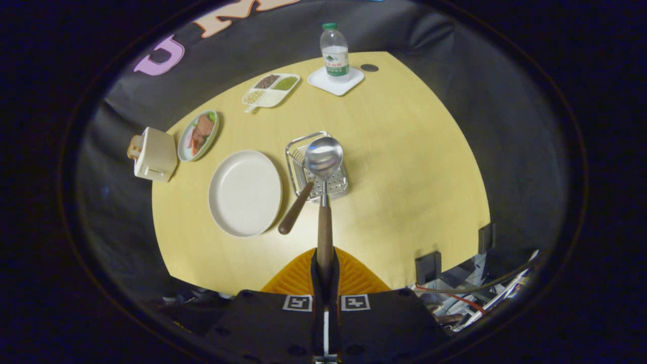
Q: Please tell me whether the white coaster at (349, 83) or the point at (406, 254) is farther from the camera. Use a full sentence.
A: Measured from the camera, the farther of the white coaster at (349, 83) and the point at (406, 254) is the white coaster at (349, 83).
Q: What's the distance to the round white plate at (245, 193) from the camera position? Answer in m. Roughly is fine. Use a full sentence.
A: The round white plate at (245, 193) has a depth from the camera of 0.35m.
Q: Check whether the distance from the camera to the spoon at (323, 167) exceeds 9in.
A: no
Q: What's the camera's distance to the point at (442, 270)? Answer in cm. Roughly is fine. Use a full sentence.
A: From where the picture was taken, the point at (442, 270) is about 24cm away.
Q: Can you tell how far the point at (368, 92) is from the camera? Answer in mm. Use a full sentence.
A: The point at (368, 92) is at a depth of 362mm.
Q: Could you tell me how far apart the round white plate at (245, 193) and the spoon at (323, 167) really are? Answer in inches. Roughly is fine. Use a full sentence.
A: The vector from the round white plate at (245, 193) to the spoon at (323, 167) has a length of 10in.
